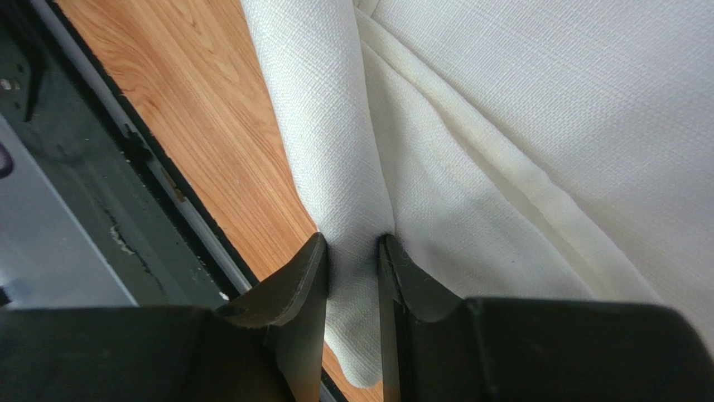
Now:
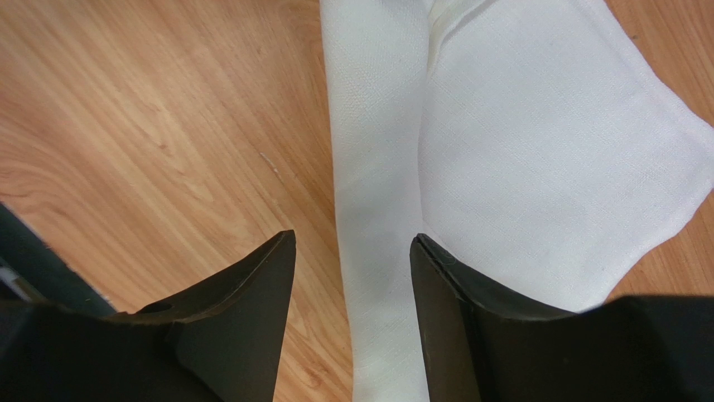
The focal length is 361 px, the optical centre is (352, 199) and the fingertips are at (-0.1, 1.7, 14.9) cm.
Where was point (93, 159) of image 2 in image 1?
[157, 48]
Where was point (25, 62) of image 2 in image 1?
out of view
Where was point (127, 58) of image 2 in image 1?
out of view
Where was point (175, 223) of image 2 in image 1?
[217, 109]
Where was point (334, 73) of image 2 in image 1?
out of view
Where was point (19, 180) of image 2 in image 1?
[128, 76]
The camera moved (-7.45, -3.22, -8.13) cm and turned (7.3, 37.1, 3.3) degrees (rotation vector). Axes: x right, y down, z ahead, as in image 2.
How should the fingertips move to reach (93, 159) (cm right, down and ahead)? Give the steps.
Same point in image 1: (157, 48)
Lens distortion: small
Corrected for the turn = (157, 48) rotated by (-7.3, -37.1, -3.3) degrees = (-410, 6)
Parallax in x = -410 − 93 = -503 px
Pixels from centre = -410 − 352 = -762 px
Depth = (focal length × move right − pixels from centre × move ahead) ÷ parallax = (361 × (-7.45) − (-762) × (-8.13)) ÷ (-503) = (-2689.45 − 6195.06) ÷ (-503) = -8884.51 ÷ (-503) = 17.7 cm
Right of the camera ≈ -12.9 cm
Down from the camera ≈ -2.0 cm
From the fingertips = (right, down, depth) − fingertips = (-12.9, -2.0, 17.7) − (-0.1, 1.7, 14.9) = (-12.8, -3.7, 2.8) cm
Between the fingers? no
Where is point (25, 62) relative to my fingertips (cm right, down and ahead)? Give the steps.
Same point in image 1: out of view, so can't triangulate
Depth by eye ≈ 16.2 cm
Right of the camera ≈ -14.9 cm
Down from the camera ≈ -6.2 cm
From the fingertips = (right, down, depth) − fingertips = (-14.9, -6.2, 16.2) − (-0.1, 1.7, 14.9) = (-14.8, -7.9, 1.3) cm
Between the fingers? no
